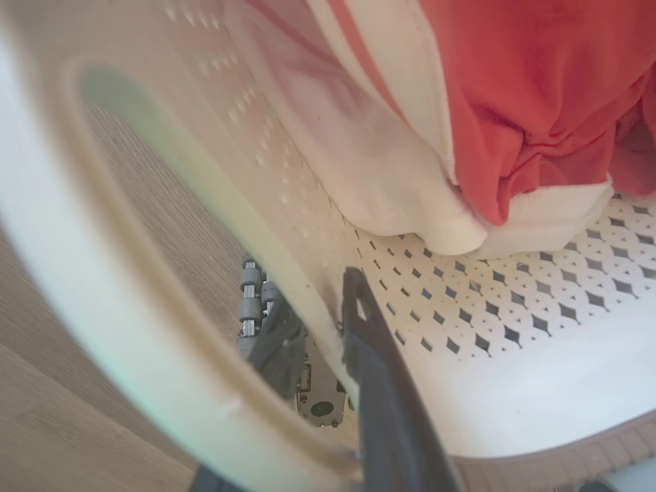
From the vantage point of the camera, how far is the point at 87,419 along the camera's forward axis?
56.1 centimetres

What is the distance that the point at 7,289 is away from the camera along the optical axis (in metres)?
0.436

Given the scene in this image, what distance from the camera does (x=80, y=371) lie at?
512 millimetres

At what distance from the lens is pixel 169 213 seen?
1.362ft

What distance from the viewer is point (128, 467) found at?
2.065 ft

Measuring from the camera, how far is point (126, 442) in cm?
59.8

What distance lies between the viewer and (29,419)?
0.548 metres

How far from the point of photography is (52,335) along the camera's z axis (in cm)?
47.8

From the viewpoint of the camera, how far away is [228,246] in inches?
17.18
